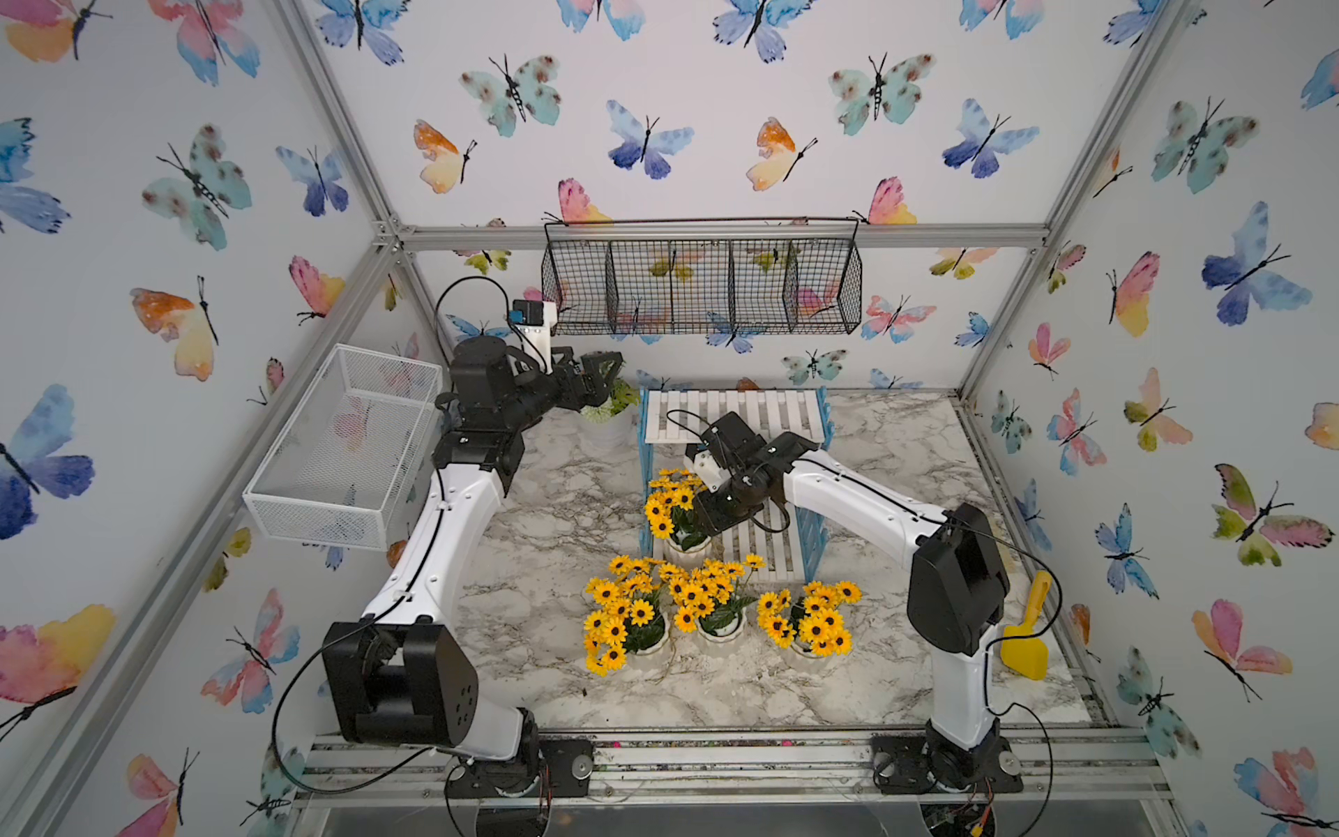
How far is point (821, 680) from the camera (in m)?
0.83
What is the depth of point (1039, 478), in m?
1.04
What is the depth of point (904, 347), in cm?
117.6
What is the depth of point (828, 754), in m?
0.77
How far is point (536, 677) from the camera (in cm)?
83.9
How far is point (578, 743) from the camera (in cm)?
77.1
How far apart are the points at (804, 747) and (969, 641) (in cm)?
39.0
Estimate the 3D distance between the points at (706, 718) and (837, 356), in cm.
80.0
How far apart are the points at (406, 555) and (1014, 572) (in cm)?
97.7
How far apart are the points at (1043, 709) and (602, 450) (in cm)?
89.1
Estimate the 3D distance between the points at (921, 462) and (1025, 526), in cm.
23.2
